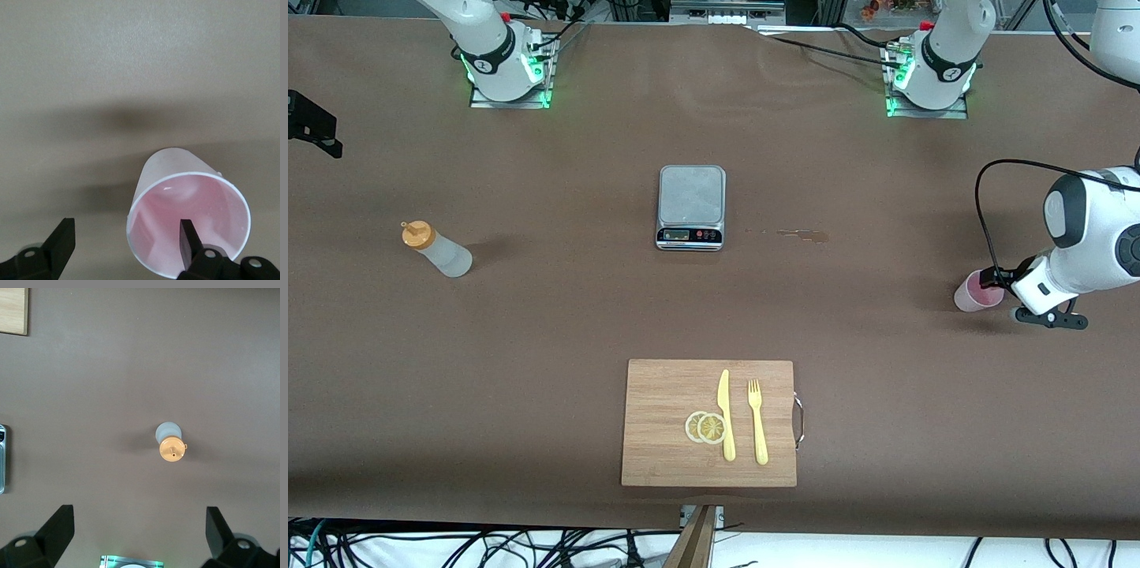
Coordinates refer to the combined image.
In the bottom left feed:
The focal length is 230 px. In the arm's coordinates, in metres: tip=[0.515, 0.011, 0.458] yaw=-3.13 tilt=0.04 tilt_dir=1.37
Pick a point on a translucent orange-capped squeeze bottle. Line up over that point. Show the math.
Translucent orange-capped squeeze bottle: pixel (169, 441)
Where the gripper would land: (152, 425)
Gap right in the image ≈ 0.039 m
Gap up in the image ≈ -0.013 m
Image right, in the arm's axes = (cos(yaw), sin(yaw)) = (cos(-3.13), sin(-3.13)) = (-1.000, -0.012)
Image up, in the arm's axes = (-sin(yaw), cos(yaw)) = (0.012, -1.000)
Move = gap right · image right + gap up · image up = 0.039 · (-1.000, -0.012) + (-0.013) · (0.012, -1.000) = (-0.039, 0.013) m
Goal = tip + move = (0.515, 0.011) + (-0.039, 0.013) = (0.476, 0.024) m
Length of the move = √((-0.039)² + 0.013²) = 0.041 m
Lined up already (within 0.02 m)? 0.041 ≥ 0.02, so no
